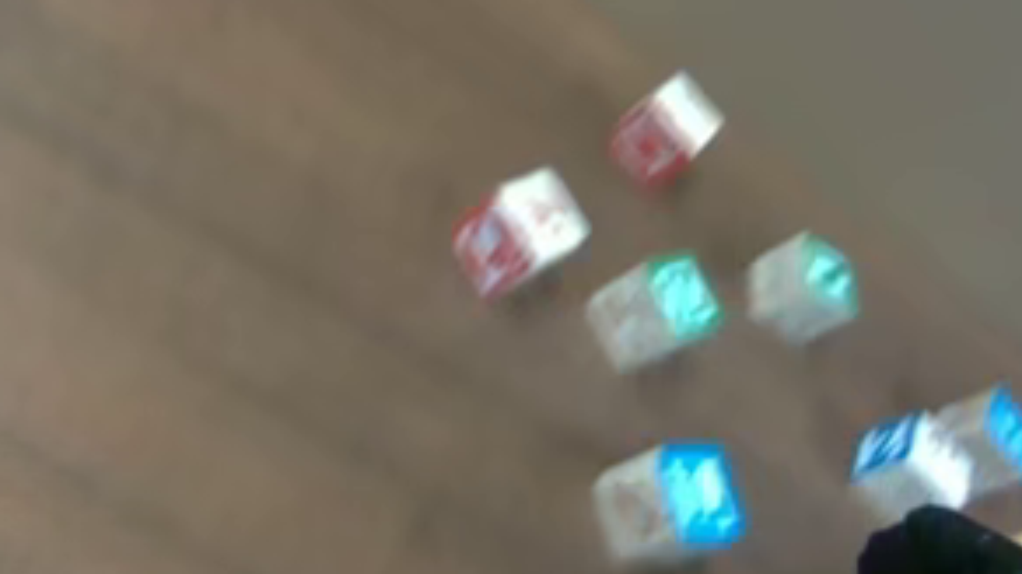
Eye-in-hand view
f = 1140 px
If the numeral cube at [670, 509] were shoved straight away from the blue-edged cube at [911, 463], which way would it slide in the camera's view, left or right? Answer: left
Shifting the blue-edged cube at [911, 463] which way, left or right in the camera view, would widen the horizontal gap between it and the numeral cube at [670, 509]? Answer: right
Which direction, left or right, would a camera pan that heads toward the white cube at [803, 285]? Answer: right
To push the white cube at [803, 285] off the nearer of the photo's left and right edges, which side of it do I poke, left or right? Answer: left
